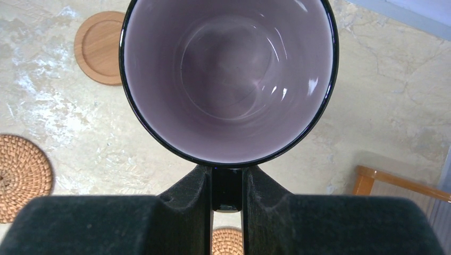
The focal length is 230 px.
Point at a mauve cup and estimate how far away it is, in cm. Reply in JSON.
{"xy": [229, 62], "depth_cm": 14.4}
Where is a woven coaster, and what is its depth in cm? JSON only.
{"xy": [25, 169], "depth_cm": 27.8}
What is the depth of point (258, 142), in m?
0.113
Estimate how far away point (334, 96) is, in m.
0.314
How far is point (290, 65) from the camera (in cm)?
12.7
